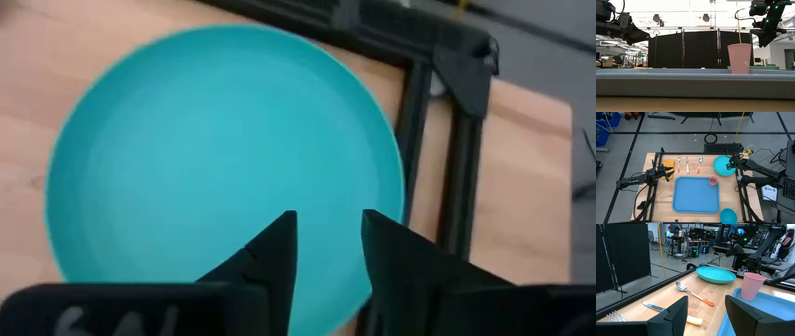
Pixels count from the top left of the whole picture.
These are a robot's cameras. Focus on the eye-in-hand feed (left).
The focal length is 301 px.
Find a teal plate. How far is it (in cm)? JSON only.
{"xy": [214, 140], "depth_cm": 24.5}
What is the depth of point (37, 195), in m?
0.221
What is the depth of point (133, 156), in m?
0.234
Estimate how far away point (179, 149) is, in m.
0.242
